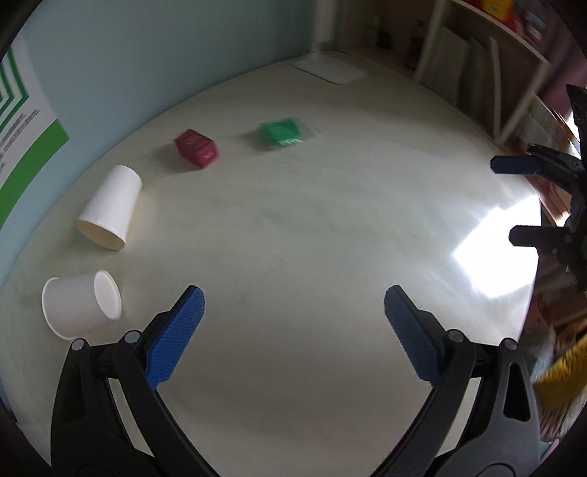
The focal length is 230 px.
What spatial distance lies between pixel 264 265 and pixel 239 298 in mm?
39

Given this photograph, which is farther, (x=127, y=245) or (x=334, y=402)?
(x=127, y=245)

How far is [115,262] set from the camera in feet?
0.658

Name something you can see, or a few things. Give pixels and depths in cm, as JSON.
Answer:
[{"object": "green packet", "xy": [282, 133], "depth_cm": 27.9}, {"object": "tabletop", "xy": [312, 228], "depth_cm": 22.7}, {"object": "red box", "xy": [195, 148], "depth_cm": 24.3}]

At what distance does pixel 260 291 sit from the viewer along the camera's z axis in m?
0.197

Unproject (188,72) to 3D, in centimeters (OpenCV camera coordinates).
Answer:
(-19.8, -29.7, 31.3)

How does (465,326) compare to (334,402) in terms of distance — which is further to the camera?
(465,326)

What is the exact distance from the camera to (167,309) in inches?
7.23

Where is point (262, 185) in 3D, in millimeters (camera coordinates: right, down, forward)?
(-35, -51, 249)

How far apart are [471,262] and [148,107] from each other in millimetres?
561

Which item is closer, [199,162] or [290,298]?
[290,298]

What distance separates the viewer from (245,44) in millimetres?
344

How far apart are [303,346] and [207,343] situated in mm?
85

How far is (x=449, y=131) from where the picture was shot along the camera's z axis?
0.327 m

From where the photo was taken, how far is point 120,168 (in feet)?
0.667

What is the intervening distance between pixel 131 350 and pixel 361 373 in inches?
7.10

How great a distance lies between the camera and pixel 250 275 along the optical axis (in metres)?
0.203

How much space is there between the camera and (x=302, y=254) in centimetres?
21.4
